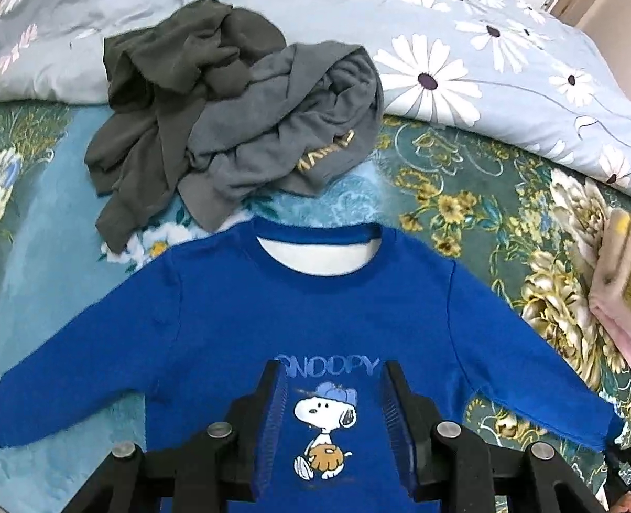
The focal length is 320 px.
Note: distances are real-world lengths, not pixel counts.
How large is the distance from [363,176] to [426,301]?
0.180 meters

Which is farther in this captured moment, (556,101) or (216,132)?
(556,101)

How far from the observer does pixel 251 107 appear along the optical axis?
1.174 ft

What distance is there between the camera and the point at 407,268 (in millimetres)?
376

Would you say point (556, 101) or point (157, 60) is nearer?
point (157, 60)

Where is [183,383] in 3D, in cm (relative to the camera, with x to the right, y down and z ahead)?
(-14.5, 13.4, 31.1)

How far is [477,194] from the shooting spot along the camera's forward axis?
425 mm

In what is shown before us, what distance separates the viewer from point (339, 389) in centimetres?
32.2

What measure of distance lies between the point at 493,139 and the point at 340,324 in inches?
16.31

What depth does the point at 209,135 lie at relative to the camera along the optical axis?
14.14 inches

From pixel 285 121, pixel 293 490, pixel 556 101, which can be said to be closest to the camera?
pixel 293 490

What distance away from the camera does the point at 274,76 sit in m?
0.374

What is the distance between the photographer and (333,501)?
0.284 metres

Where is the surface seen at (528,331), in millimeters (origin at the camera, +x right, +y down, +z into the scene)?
(282, 94, 353)

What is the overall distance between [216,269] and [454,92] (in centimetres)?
47.2

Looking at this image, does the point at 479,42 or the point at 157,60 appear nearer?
the point at 157,60

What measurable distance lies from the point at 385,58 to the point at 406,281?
384mm

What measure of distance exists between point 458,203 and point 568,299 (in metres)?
0.243

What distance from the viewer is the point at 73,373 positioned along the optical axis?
0.972ft

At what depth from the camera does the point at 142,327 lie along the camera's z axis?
1.071ft

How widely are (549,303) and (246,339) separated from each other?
1.399ft

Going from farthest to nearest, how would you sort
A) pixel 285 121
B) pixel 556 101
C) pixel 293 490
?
pixel 556 101
pixel 285 121
pixel 293 490

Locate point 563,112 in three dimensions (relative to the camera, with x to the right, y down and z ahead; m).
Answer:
(0.517, -0.321, 0.484)
